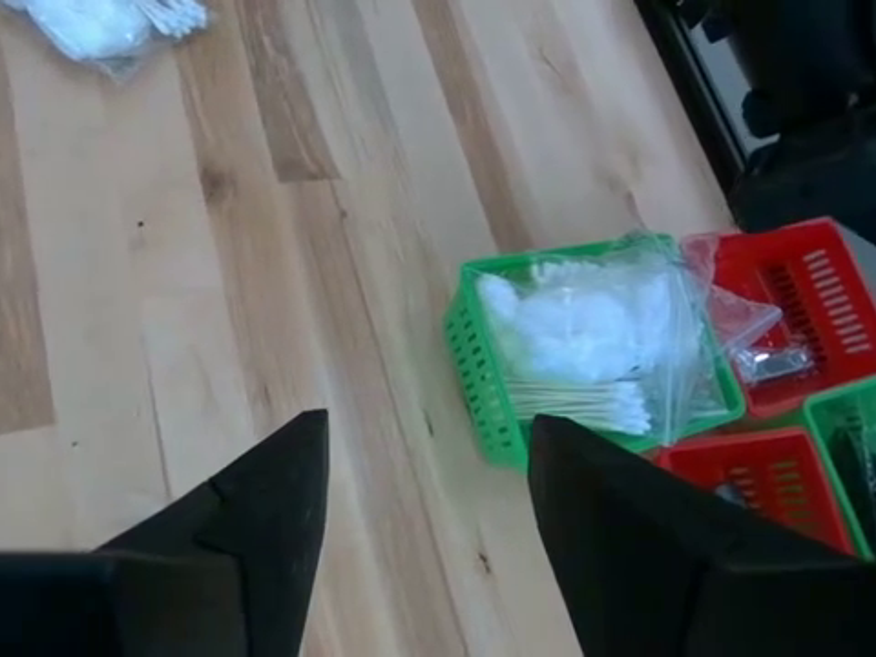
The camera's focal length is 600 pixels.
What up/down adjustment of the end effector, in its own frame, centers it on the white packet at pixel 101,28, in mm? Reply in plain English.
In the end effector frame, the vertical misalignment between the approach axis and the white packet at pixel 101,28 is 98 mm up.

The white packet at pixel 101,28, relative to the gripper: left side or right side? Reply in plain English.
To grasp the white packet at pixel 101,28, the jaws have to slide left.

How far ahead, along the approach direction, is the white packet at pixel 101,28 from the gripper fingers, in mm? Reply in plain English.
Ignoring sideways offset, the white packet at pixel 101,28 is ahead of the fingertips along the tool axis by 269 mm.

